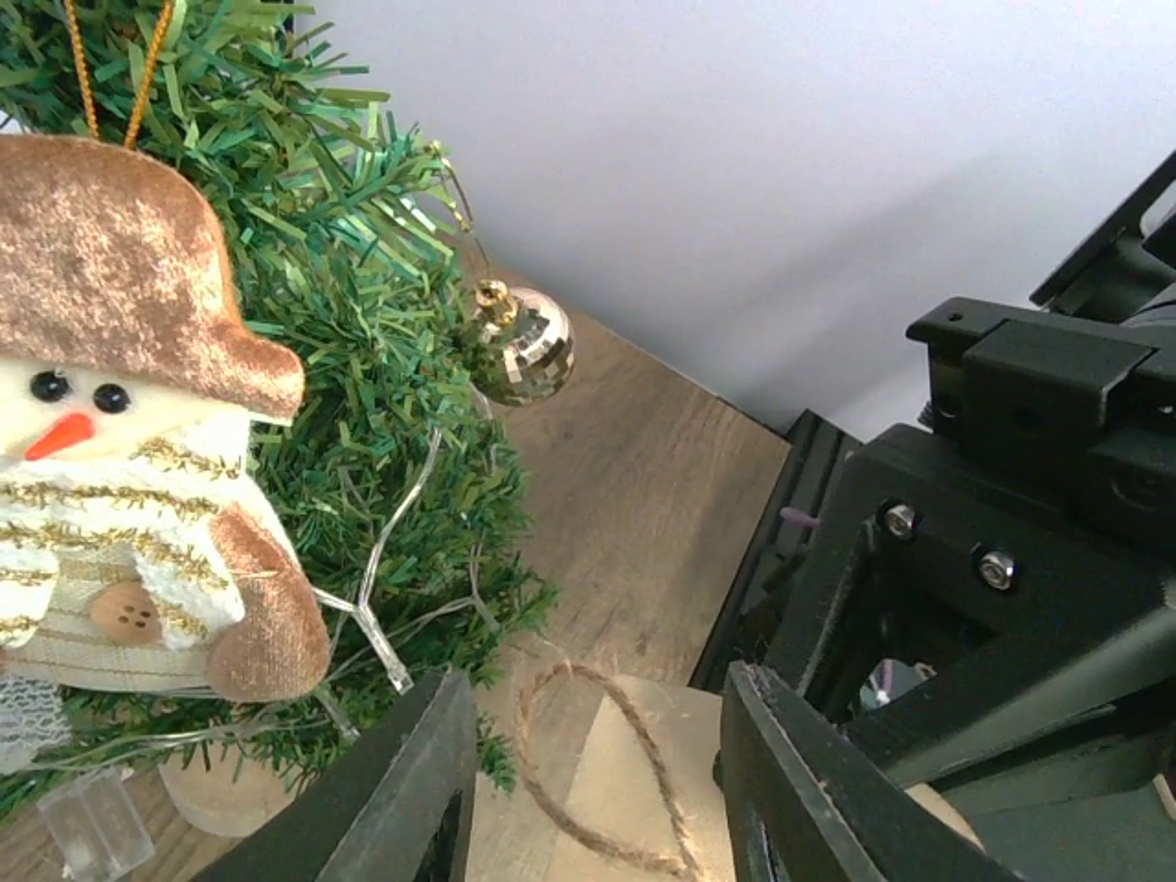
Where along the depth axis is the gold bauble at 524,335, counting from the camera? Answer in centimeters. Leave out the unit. 23.2
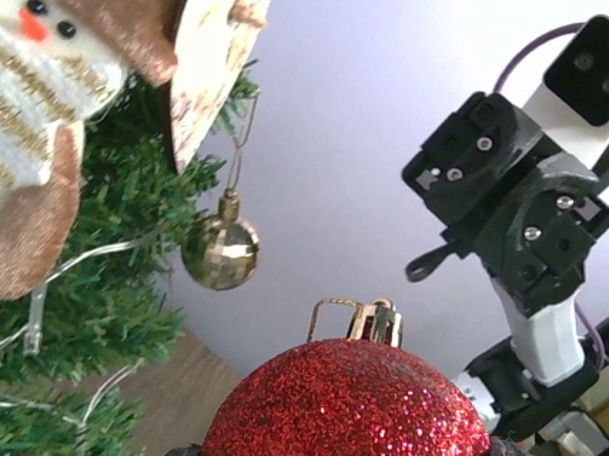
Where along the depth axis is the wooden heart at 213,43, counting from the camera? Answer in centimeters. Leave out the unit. 18.1
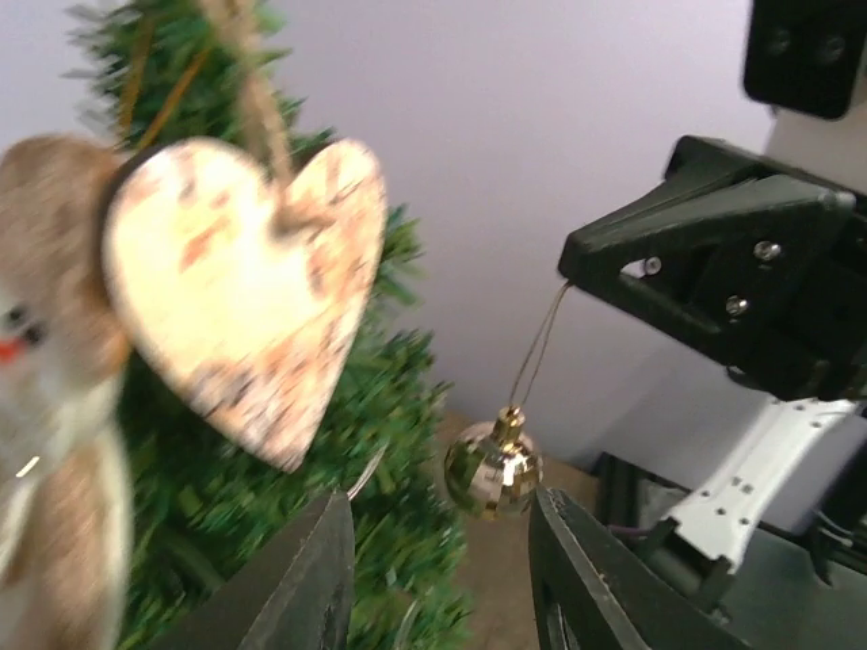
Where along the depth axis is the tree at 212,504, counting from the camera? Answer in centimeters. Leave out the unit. 14.4
